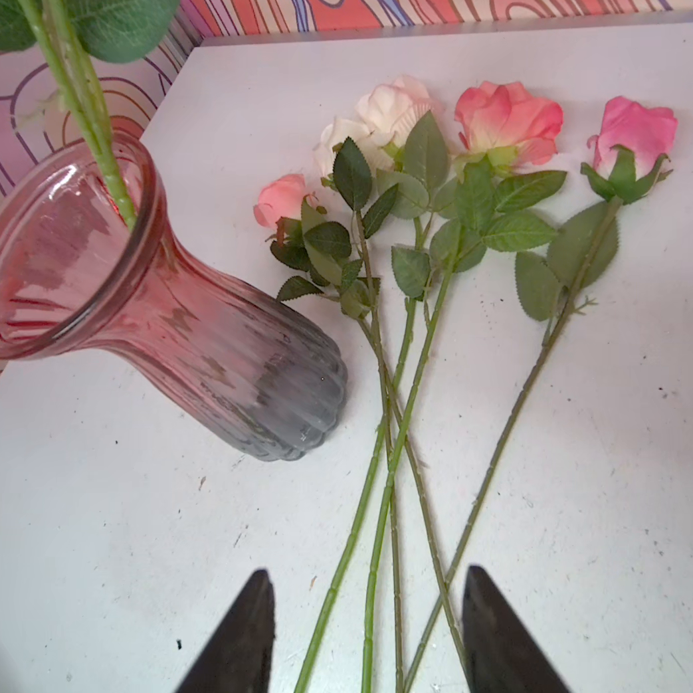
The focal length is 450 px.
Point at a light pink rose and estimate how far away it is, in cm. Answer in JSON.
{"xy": [506, 118], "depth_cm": 33.7}
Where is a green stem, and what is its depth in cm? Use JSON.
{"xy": [599, 234], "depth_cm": 31.2}
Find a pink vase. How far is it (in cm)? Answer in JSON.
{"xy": [72, 282], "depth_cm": 21.6}
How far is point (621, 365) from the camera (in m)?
0.288
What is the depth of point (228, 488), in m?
0.355
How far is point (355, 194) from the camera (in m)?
0.386
